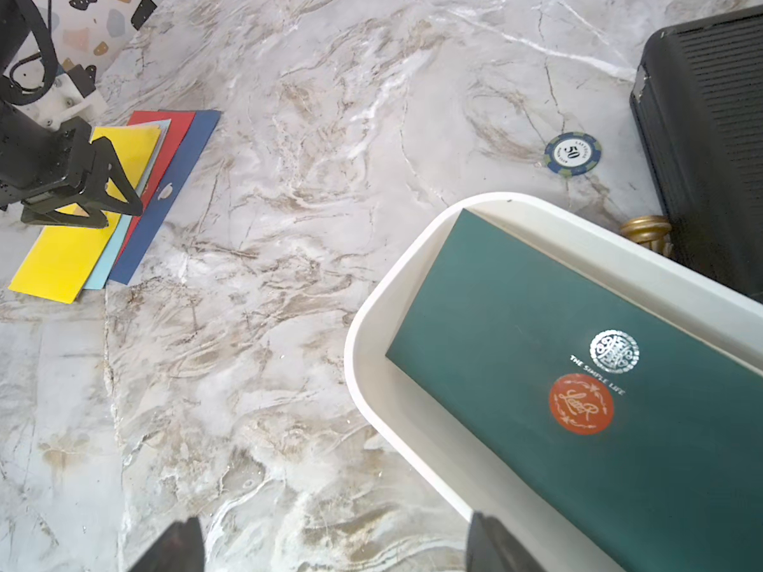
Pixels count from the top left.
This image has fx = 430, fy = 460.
### what's the side-to-side gap from the fingers to the dark green envelope
Give it in cm. Answer in a sentence.
Measured sideways from the fingers, the position of the dark green envelope is 15.6 cm right.

### How far is it from the fingertips to the poker chip? Give it in cm. Reply in plain English.
Straight-line range from the fingertips to the poker chip: 34.6 cm.

### Gripper-to-small gold knob alignment offset, please. Give it in cm. Answer in a sentence.
Before approaching the small gold knob, the arm must first move 19.7 cm right and 0.3 cm up.

### whats the distance gripper tips -> the white storage box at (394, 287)
Give it in cm. Reply in plain English.
Distance from the fingertips to the white storage box: 19.5 cm.

